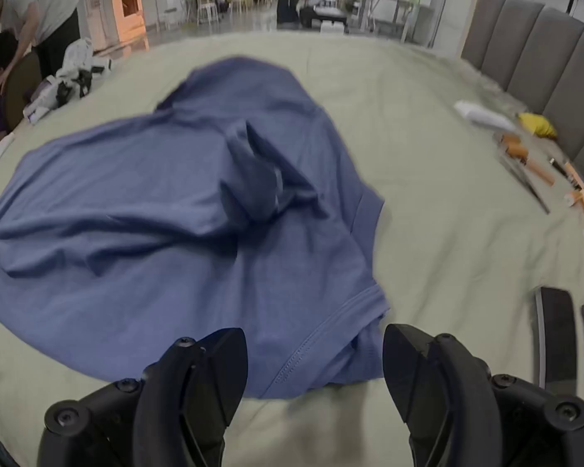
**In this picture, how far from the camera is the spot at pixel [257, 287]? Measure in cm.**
19 centimetres

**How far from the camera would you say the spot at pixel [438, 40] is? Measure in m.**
1.82 metres

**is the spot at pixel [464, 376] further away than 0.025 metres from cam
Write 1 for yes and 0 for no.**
1

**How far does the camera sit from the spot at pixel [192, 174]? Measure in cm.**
26 centimetres

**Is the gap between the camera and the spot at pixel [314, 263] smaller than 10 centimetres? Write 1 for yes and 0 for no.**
0

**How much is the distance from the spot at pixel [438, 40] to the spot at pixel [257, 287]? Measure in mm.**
3399 millimetres

